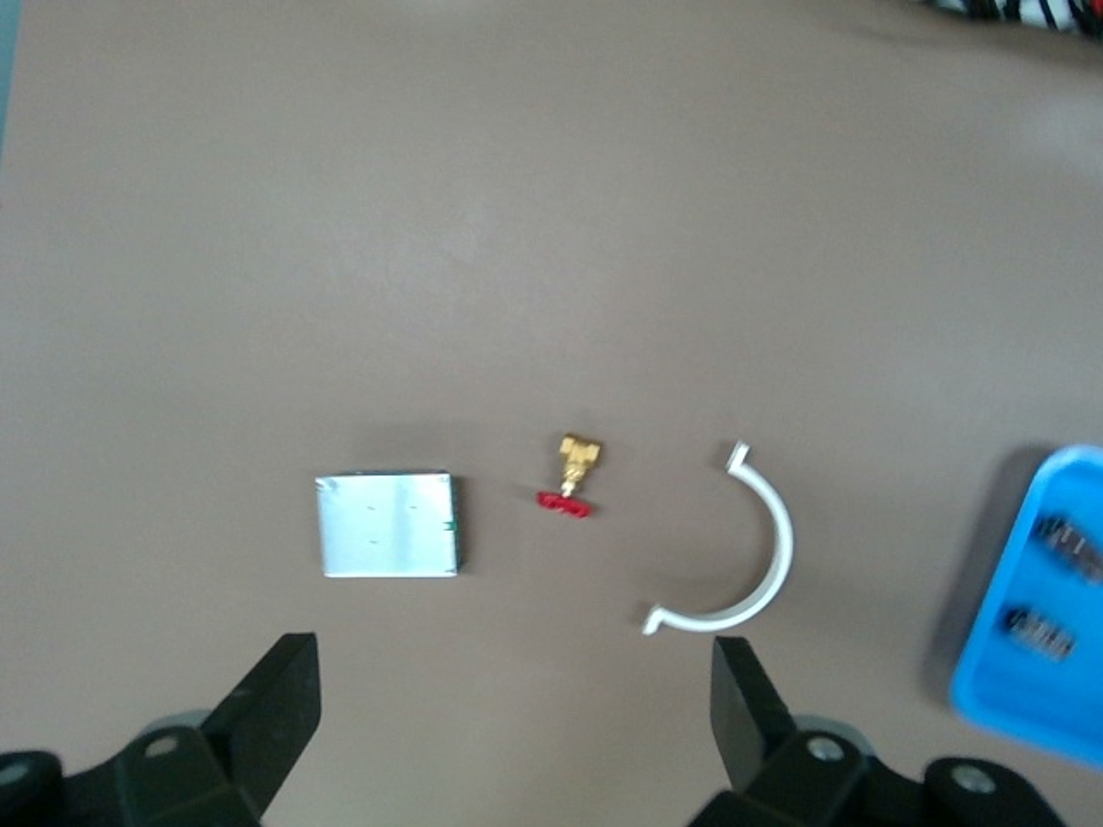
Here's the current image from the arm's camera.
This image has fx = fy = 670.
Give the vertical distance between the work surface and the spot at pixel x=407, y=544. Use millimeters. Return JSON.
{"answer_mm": 37}
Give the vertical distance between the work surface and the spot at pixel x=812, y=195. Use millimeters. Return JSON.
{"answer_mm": 0}
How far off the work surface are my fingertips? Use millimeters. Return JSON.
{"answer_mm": 482}
